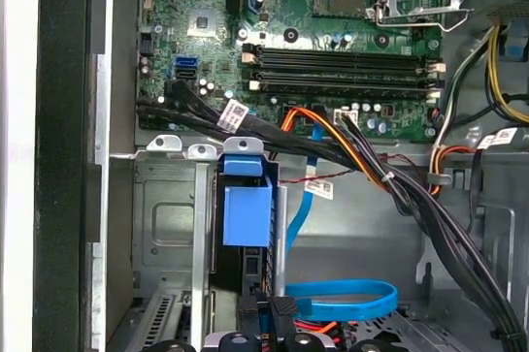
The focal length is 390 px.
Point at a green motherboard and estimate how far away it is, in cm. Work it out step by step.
Pixel: (303, 20)
Endpoints: (140, 29), (441, 35)
Size in the image = √((441 - 140)² + (35 - 29)²) = 301 px
Actual size ≈ 24.5 cm
Distance = focal length × actual size / size in the image = 390 × 24.5 / 301 = 31.7 cm
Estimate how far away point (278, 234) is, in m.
0.182
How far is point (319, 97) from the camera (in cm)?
30.6
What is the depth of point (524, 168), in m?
0.226
